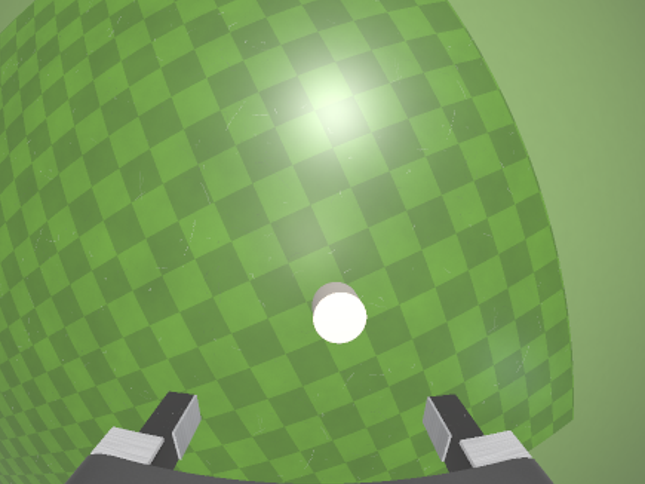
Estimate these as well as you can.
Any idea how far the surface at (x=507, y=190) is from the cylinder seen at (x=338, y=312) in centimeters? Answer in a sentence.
From the surface at (x=507, y=190) to the cylinder seen at (x=338, y=312) it is 19.7 cm.
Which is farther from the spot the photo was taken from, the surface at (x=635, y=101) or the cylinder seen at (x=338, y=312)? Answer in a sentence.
Between the surface at (x=635, y=101) and the cylinder seen at (x=338, y=312), the object deeper in the scene is the surface at (x=635, y=101).
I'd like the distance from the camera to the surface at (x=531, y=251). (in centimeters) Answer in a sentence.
The surface at (x=531, y=251) sits 27.6 cm from the camera.
